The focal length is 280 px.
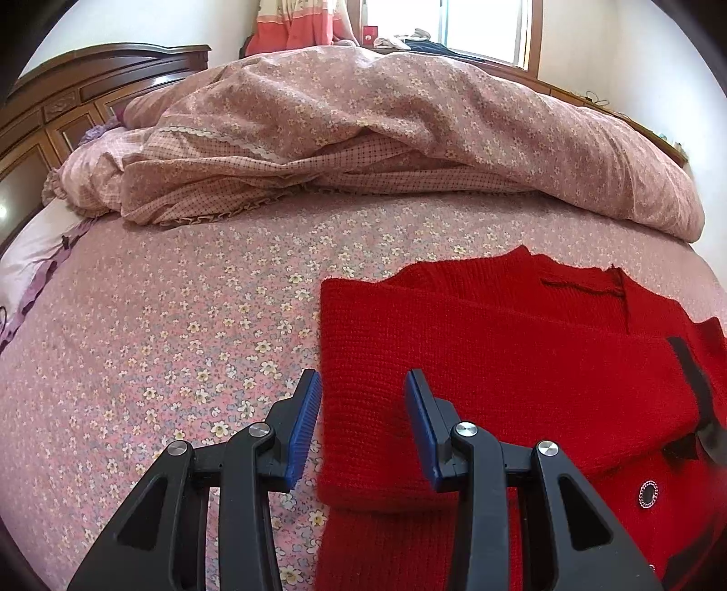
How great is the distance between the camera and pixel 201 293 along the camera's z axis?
221 mm

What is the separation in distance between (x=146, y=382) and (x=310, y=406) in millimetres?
159

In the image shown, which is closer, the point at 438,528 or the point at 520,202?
the point at 438,528

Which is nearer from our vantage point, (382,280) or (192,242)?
(382,280)

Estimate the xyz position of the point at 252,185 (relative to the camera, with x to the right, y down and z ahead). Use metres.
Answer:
(-0.137, -0.147, 0.303)

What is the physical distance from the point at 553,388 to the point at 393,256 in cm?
17.0

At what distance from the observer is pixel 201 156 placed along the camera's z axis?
26.8 centimetres

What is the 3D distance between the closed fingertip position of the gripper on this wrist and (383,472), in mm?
47

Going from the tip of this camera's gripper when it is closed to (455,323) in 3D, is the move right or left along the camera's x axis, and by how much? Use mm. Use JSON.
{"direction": "right", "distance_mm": 58}

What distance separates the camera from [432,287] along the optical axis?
20.0cm

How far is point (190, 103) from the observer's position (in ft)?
0.882

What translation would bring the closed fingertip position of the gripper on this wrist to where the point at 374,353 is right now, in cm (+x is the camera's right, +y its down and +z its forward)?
(0.6, -0.8, 2.3)

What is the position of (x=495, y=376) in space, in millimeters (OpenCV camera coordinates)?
(76, 41, 146)

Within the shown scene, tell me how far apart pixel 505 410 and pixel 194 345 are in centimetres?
21.8

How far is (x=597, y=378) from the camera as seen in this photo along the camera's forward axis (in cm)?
13.9

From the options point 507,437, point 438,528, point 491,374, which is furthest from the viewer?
point 491,374

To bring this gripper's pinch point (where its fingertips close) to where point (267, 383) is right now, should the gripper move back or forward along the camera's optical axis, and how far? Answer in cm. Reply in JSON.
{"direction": "forward", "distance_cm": 3.8}

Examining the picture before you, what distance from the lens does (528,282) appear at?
0.213 metres

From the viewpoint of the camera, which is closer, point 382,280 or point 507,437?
point 507,437

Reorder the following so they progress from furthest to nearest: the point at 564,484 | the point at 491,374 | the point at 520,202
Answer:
the point at 520,202 > the point at 491,374 > the point at 564,484

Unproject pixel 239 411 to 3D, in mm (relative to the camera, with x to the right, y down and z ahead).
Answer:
(-78, 66, 153)

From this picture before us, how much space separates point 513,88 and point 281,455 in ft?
1.342

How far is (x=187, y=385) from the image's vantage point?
0.162 meters

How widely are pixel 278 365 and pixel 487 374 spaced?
0.132 meters

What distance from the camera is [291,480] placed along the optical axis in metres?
0.064

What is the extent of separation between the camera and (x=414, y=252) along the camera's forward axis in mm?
250

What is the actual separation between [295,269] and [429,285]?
0.114m
